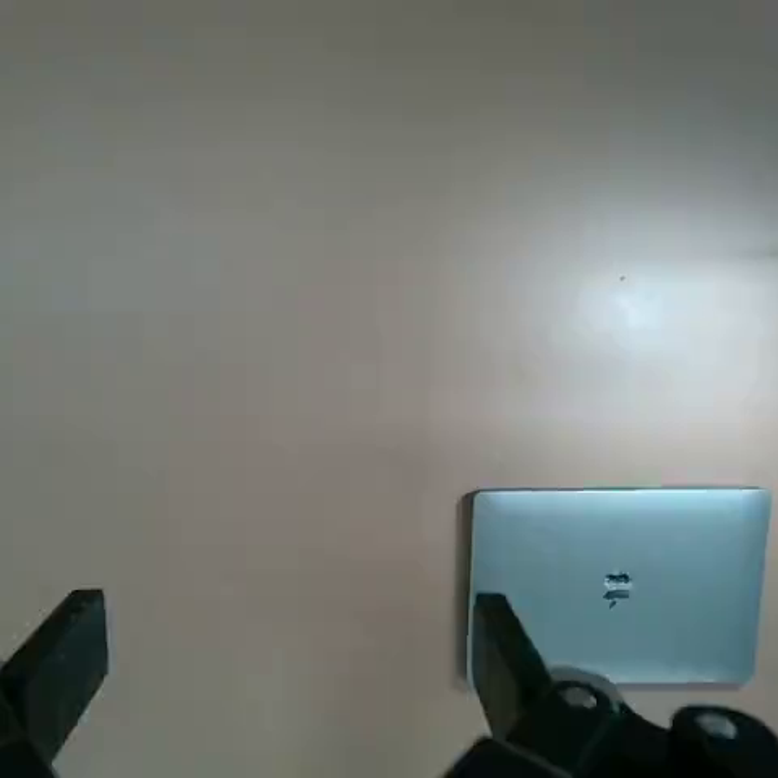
the silver laptop major axis length (cm)	29.9
